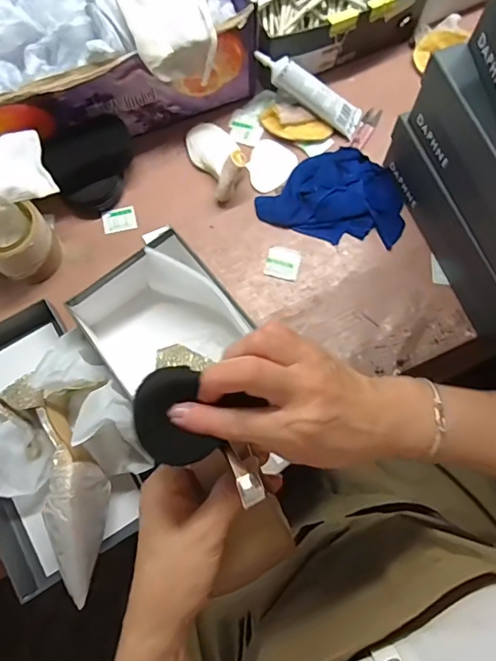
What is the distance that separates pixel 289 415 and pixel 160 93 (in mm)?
528

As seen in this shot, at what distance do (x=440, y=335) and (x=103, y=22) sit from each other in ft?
1.813

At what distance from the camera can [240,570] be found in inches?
12.95

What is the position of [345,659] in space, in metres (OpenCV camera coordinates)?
(0.060, 0.202, 0.285)

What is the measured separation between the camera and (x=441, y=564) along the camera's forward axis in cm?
31.3

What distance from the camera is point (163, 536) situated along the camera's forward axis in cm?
29.4

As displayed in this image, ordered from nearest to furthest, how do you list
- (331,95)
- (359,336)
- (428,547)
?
(428,547)
(359,336)
(331,95)

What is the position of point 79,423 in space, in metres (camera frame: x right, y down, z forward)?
(-0.173, 0.095, 0.475)

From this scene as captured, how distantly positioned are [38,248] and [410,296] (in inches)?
18.68

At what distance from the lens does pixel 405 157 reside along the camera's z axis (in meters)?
0.600

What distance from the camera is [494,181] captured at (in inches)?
18.02

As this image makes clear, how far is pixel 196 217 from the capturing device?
65.0cm

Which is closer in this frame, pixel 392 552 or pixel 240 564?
pixel 240 564

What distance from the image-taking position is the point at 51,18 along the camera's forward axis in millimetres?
532

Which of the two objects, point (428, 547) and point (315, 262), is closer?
point (428, 547)

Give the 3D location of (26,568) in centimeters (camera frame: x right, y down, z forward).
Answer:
(-24.4, 26.2, 51.2)

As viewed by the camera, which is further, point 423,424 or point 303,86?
point 303,86

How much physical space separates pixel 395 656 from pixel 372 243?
0.483 m

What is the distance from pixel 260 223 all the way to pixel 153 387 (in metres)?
0.410

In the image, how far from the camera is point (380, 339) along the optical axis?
0.590 m

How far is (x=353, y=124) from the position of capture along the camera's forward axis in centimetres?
67.4

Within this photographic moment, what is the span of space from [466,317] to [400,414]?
0.351 meters

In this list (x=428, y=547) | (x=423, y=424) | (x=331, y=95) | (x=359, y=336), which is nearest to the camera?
(x=423, y=424)
